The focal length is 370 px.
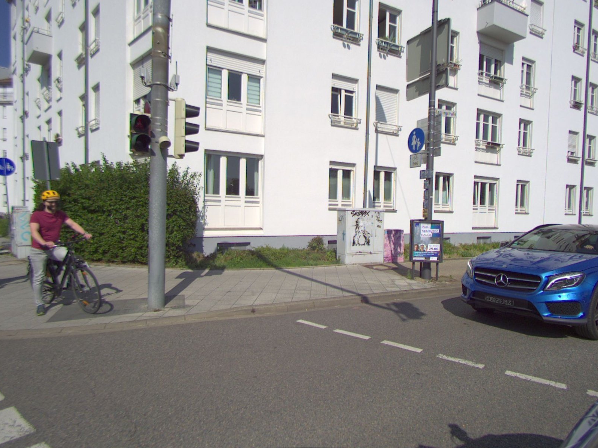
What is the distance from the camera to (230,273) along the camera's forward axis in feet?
28.3

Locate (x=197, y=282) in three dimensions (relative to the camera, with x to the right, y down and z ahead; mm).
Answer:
(-2053, 1137, 7586)

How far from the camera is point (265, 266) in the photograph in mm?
9330

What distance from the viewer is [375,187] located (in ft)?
45.6

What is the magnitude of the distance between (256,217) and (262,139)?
2.32 meters

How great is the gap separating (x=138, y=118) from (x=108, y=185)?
178 inches

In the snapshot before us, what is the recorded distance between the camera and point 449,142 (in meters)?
15.0

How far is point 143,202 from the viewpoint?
9.26 metres

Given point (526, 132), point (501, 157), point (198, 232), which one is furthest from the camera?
point (526, 132)

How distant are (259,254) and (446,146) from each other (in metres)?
9.50

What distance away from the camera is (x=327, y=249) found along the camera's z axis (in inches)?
439

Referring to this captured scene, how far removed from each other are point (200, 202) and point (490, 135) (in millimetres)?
13229

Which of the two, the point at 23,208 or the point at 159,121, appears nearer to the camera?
the point at 159,121

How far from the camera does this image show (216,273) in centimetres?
855

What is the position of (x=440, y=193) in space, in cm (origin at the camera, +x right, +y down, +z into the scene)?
(586, -123, 1517)

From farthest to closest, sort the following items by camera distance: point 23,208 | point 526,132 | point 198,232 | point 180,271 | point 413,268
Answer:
1. point 526,132
2. point 23,208
3. point 198,232
4. point 413,268
5. point 180,271

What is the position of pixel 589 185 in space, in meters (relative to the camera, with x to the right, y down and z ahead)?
(16.41, -2.09, 20.51)

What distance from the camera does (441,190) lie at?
15166 millimetres

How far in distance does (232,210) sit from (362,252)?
4.05 meters

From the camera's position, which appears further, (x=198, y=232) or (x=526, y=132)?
(x=526, y=132)

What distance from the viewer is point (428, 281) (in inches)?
320

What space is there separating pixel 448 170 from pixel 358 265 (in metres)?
7.45

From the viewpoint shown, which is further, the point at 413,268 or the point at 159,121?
the point at 413,268
